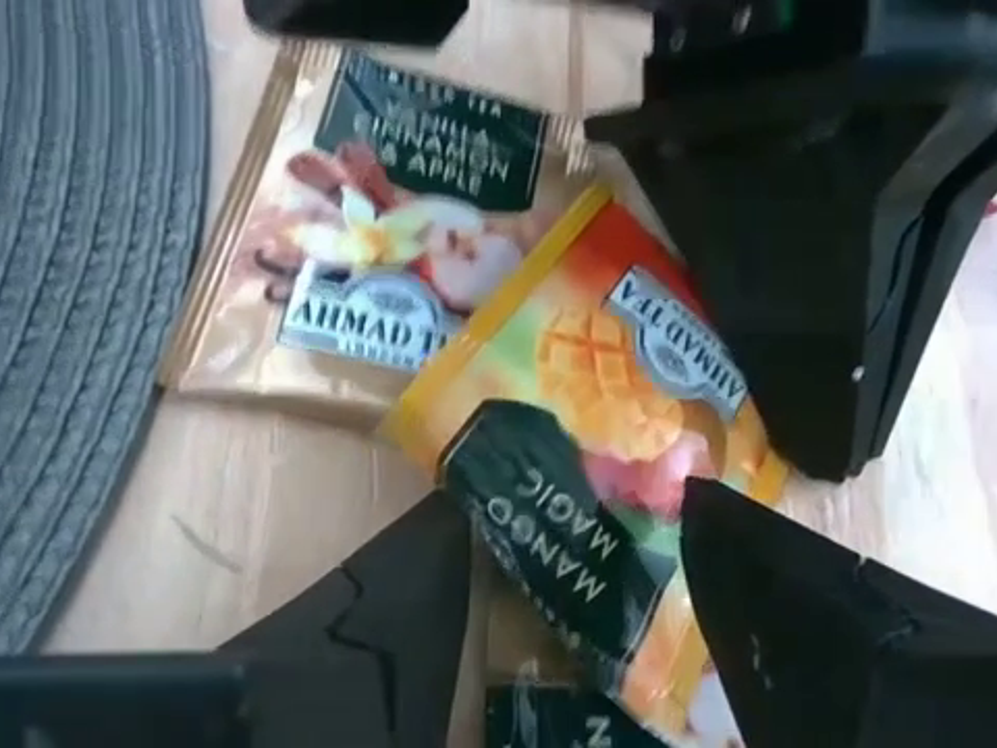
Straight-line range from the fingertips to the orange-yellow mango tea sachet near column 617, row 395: 1.8 centimetres.
